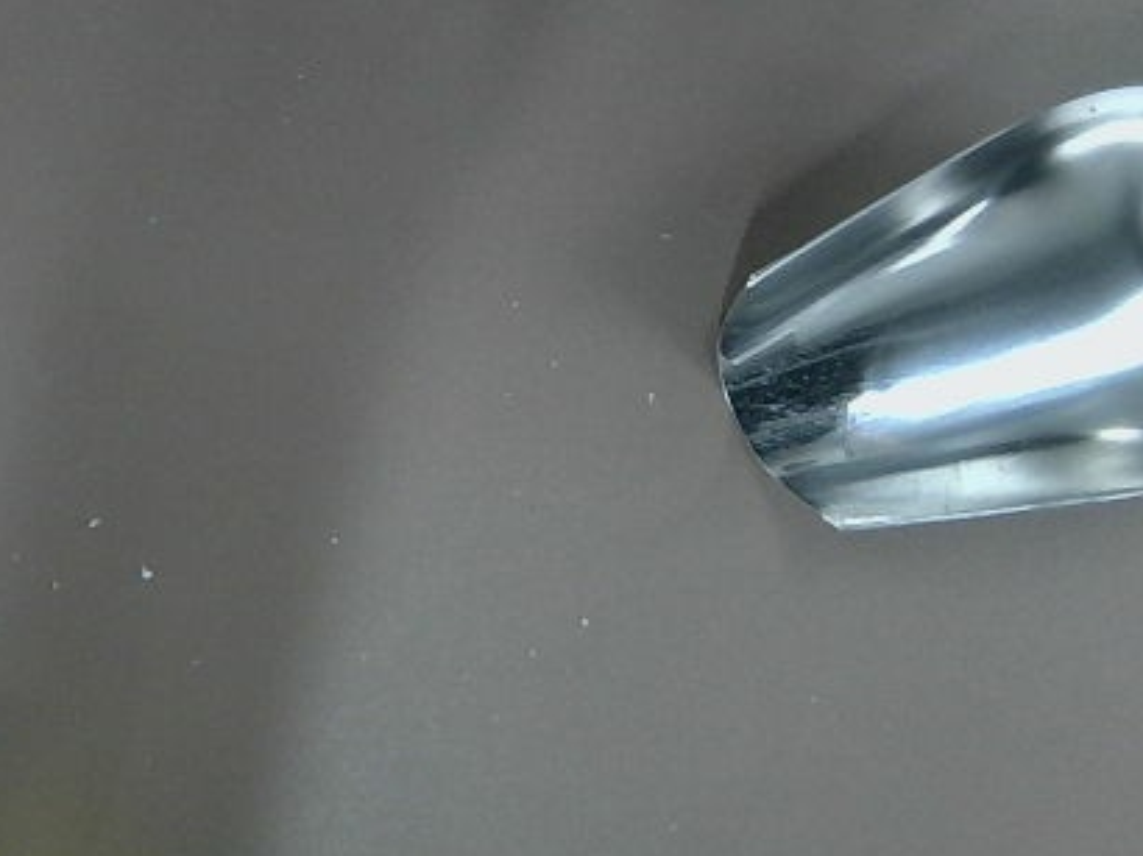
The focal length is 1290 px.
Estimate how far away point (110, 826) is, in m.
0.352
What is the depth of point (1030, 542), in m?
0.346
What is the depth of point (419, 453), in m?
0.346
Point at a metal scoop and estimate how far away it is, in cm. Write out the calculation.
Pixel: (1110, 302)
Edge pixels: (1019, 123), (1079, 501)
Size in the image = √((1079 − 1019)² + (501 − 123)²) = 383 px
True size ≈ 9.6 cm
Depth = focal length × true size / size in the image = 1290 × 9.6 / 383 = 32.3 cm
